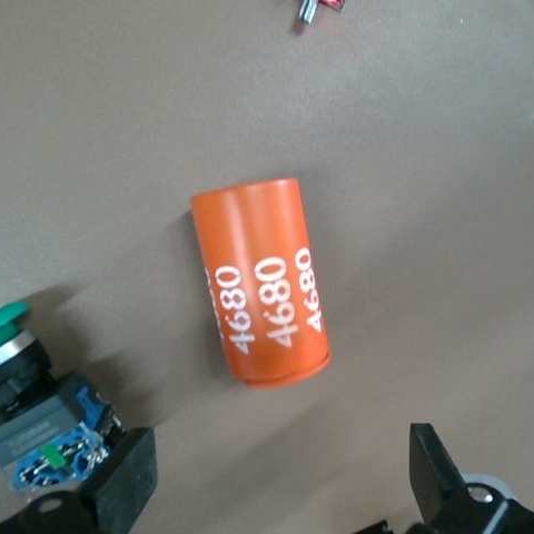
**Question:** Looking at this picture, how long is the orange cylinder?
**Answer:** End to end, the orange cylinder spans about 8.0 cm.

